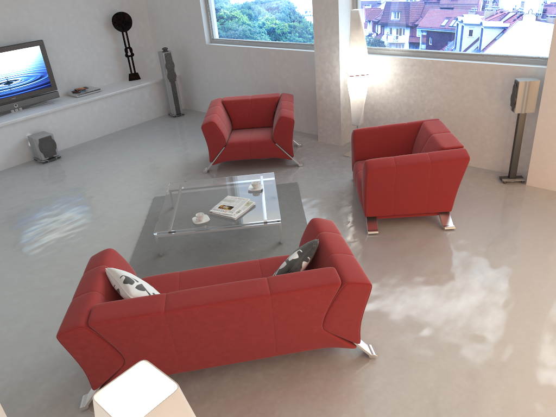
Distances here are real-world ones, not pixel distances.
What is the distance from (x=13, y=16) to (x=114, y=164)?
8.95 feet

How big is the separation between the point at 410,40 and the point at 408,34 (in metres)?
0.07

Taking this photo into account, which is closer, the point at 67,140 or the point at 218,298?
the point at 218,298

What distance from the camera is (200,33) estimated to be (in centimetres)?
793

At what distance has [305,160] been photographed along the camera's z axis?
6.32 metres

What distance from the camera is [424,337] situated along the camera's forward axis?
332 cm

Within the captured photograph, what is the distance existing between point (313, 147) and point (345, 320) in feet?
13.3

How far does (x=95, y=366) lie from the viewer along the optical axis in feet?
9.25

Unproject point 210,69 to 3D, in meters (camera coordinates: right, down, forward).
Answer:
(-1.13, -2.35, 8.12)

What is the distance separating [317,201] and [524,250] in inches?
81.6

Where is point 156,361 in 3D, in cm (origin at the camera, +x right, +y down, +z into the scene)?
(-73, 92, 289)

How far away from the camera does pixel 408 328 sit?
3.42 m

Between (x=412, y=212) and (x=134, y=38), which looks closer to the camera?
(x=412, y=212)

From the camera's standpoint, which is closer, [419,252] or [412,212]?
[419,252]

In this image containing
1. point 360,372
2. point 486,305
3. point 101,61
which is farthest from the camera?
point 101,61

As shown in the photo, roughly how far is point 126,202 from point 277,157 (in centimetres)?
190

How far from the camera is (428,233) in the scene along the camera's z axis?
4.51m

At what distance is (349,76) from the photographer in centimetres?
577

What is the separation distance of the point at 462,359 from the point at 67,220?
4273mm

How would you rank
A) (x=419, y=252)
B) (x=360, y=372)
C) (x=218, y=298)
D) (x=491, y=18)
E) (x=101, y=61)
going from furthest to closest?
1. (x=101, y=61)
2. (x=491, y=18)
3. (x=419, y=252)
4. (x=360, y=372)
5. (x=218, y=298)

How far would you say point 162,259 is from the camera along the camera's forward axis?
445cm

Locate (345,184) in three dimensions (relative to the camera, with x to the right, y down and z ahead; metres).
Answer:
(0.78, -0.28, 5.58)

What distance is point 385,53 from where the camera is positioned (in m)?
6.00
